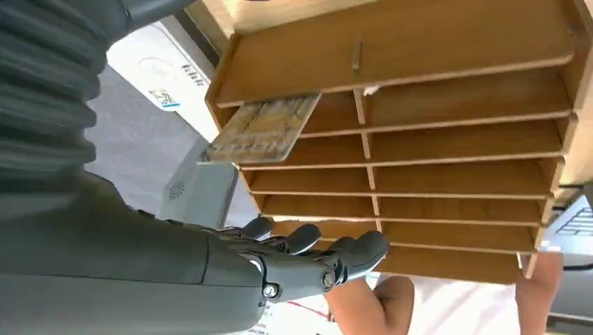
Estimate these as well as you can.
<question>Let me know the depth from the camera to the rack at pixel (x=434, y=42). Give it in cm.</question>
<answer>I'd estimate 15.8 cm.</answer>
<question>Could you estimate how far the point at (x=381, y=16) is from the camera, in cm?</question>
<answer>I'd estimate 18.3 cm.</answer>
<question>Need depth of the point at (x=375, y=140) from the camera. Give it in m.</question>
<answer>Its depth is about 0.199 m.</answer>
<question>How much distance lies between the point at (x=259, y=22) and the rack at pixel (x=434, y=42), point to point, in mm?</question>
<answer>Close to 126 mm.</answer>
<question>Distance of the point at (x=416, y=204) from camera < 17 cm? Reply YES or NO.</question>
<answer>NO</answer>
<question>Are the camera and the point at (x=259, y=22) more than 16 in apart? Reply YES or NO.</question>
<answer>NO</answer>
